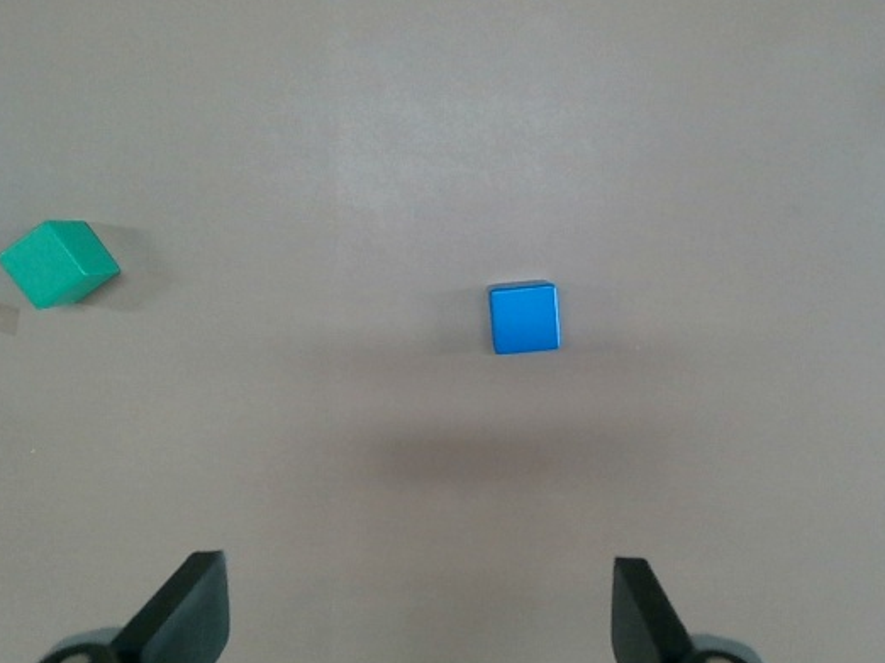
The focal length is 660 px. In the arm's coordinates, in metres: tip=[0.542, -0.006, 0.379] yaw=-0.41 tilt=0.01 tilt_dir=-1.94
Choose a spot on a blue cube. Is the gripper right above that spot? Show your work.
Blue cube: pixel (526, 304)
Going straight down, the gripper lands at: (451, 345)
Offset right in the picture ≈ 0.058 m
Offset up in the picture ≈ 0.037 m
Picture right, in the arm's axes = (cos(yaw), sin(yaw)) = (cos(-0.41), sin(-0.41)) = (0.917, -0.399)
Picture up, in the arm's axes = (-sin(yaw), cos(yaw)) = (0.399, 0.917)
Move = offset right · picture right + offset up · picture up = 0.058 · (0.917, -0.399) + 0.037 · (0.399, 0.917) = (0.068, 0.011) m
Goal = tip + move = (0.542, -0.006) + (0.068, 0.011) = (0.610, 0.005) m
Length of the move = √(0.068² + 0.011²) = 0.069 m
Lined up (within 0.02 m)? 0.069 ≥ 0.02, so no
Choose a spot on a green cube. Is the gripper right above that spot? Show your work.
Green cube: pixel (60, 261)
Going straight down, the gripper lands at: (451, 345)
Offset right in the picture ≈ -0.286 m
Offset up in the picture ≈ 0.075 m
Picture right, in the arm's axes = (cos(yaw), sin(yaw)) = (cos(-0.41), sin(-0.41)) = (0.917, -0.399)
Picture up, in the arm's axes = (-sin(yaw), cos(yaw)) = (0.399, 0.917)
Move = offset right · picture right + offset up · picture up = -0.286 · (0.917, -0.399) + 0.075 · (0.399, 0.917) = (-0.232, 0.183) m
Goal = tip + move = (0.542, -0.006) + (-0.232, 0.183) = (0.310, 0.177) m
Length of the move = √((-0.232)² + 0.183²) = 0.295 m
Lined up (within 0.02 m)? 0.295 ≥ 0.02, so no
